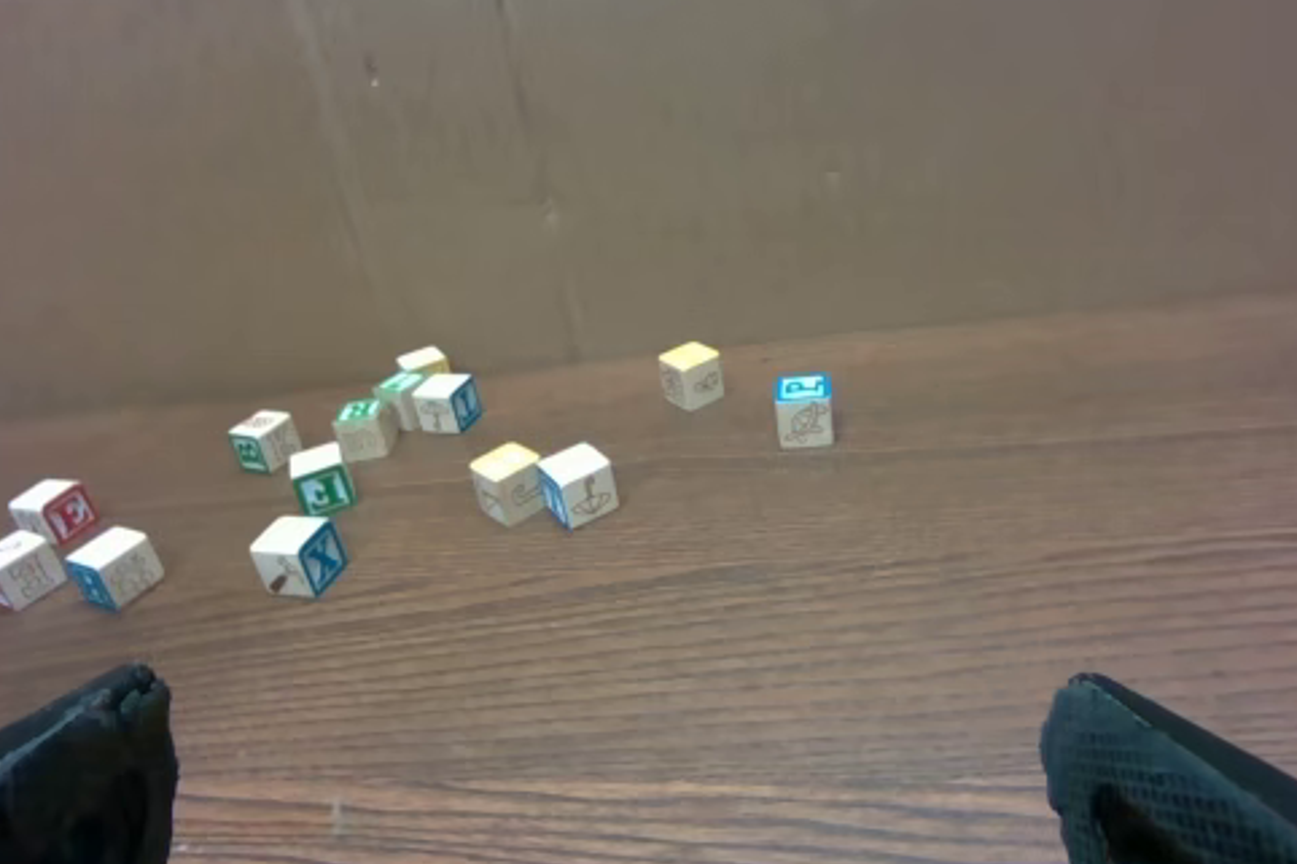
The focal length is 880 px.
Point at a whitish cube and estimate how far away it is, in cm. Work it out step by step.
Location: (20, 571)
Edges: (1, 541), (35, 598)
Span in the image = √((35 − 1)² + (598 − 541)²) = 66 px
Actual span ≈ 3.7 cm
Distance from the camera = focal length × actual span ÷ span in the image = 880 × 3.7 ÷ 66 = 49.3 cm
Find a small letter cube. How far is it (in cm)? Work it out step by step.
Location: (803, 388)
Edges: (801, 375), (806, 444)
Span in the image = √((806 − 801)² + (444 − 375)²) = 69 px
Actual span ≈ 3.9 cm
Distance from the camera = focal length × actual span ÷ span in the image = 880 × 3.9 ÷ 69 = 49.7 cm
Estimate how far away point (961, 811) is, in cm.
27.5
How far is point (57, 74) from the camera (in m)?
0.631
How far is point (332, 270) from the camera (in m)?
0.664
